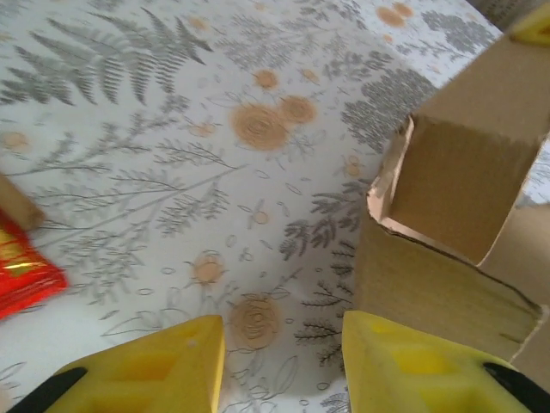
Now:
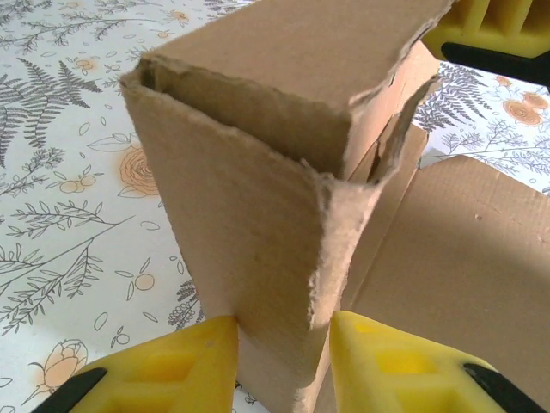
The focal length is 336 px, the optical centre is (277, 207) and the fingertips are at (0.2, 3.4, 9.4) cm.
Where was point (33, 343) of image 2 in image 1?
[184, 248]
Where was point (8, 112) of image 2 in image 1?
[140, 57]
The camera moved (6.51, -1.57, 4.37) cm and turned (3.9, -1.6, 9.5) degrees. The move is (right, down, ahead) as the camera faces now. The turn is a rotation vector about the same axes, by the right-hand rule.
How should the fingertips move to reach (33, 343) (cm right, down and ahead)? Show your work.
In image 1: (184, 248)
Lens distortion: small
Without the rotation = (184, 248) rotated by (-3.9, 1.6, -9.5) degrees = (203, 285)
Shift in x = 203 - 33 = 170 px
Pixels from centre = 203 - 277 = -74 px
Depth = (focal length * move right - pixels from centre * move ahead) / shift = (336 * 6.51 - (-74) * 4.37) / 170 = (2187.36 - (-323.38)) / 170 = 2510.74 / 170 = 14.8 cm
Right of the camera: about -10.9 cm
Down from the camera: about 6.1 cm
Offset = (right, down, depth) - fingertips = (-10.9, 6.1, 14.8) - (0.2, 3.4, 9.4) = (-11.1, 2.7, 5.4) cm
Between the fingers? no
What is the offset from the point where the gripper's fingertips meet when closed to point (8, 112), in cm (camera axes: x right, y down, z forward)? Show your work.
In image 1: (140, 57)
Lens distortion: small
Without the rotation = (140, 57) rotated by (-3.9, 1.6, -9.5) degrees = (134, 108)
Shift in x = 134 - 8 = 126 px
Pixels from centre = 134 - 277 = -143 px
Depth = (focal length * move right - pixels from centre * move ahead) / shift = (336 * 6.51 - (-143) * 4.37) / 126 = (2187.36 - (-624.91)) / 126 = 2812.27 / 126 = 22.3 cm
Right of the camera: about -18.1 cm
Down from the camera: about -6.4 cm
Offset = (right, down, depth) - fingertips = (-18.1, -6.4, 22.3) - (0.2, 3.4, 9.4) = (-18.3, -9.8, 12.9) cm
Between the fingers? no
